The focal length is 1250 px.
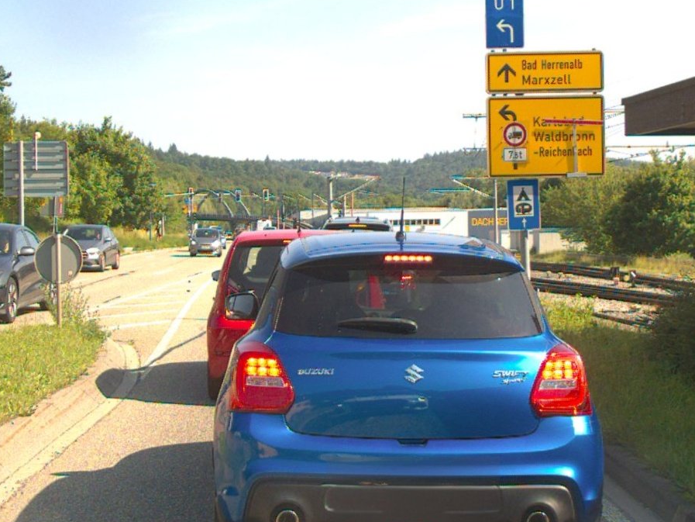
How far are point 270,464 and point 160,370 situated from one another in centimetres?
820

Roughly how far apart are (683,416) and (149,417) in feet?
13.7

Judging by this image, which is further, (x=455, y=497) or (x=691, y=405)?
(x=691, y=405)

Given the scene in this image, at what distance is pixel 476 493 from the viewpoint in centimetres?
519

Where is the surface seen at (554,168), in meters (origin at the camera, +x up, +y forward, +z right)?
(1.35, 19.32, 3.17)

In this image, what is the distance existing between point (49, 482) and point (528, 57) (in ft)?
44.0

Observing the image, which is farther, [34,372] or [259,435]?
[34,372]

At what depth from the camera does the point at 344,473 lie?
16.9 feet

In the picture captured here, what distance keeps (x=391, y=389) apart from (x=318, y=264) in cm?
64

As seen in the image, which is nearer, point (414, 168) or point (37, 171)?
point (414, 168)

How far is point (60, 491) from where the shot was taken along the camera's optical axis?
24.1 feet

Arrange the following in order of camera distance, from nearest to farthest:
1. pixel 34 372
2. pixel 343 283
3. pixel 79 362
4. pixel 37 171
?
pixel 343 283 → pixel 34 372 → pixel 79 362 → pixel 37 171

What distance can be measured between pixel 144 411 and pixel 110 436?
3.83ft

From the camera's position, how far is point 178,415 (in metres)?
10.3

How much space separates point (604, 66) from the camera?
63.4ft

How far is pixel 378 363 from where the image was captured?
528 centimetres

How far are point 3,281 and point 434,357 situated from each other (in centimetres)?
1495

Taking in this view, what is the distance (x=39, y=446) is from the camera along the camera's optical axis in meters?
8.57

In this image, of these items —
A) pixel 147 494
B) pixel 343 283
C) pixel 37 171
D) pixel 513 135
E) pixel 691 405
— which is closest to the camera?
pixel 343 283

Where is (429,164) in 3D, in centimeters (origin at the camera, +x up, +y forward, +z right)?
(143, 1938, 127)

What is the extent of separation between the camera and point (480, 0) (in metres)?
19.1

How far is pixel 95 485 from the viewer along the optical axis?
7.37m

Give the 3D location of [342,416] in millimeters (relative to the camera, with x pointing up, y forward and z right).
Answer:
(-619, 5253, -25)
